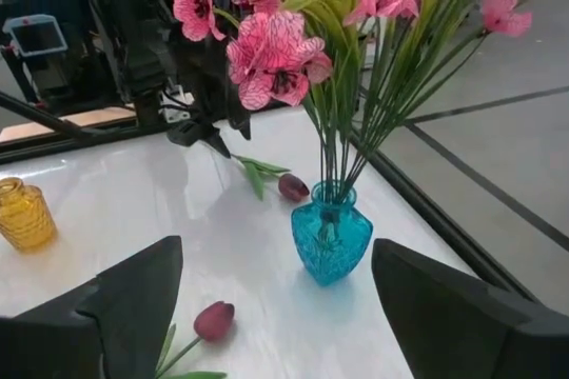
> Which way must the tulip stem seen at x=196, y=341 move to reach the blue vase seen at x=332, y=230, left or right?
Right
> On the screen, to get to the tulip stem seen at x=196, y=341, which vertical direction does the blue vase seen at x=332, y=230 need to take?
Down
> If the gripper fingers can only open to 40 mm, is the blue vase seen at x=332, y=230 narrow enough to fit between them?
No
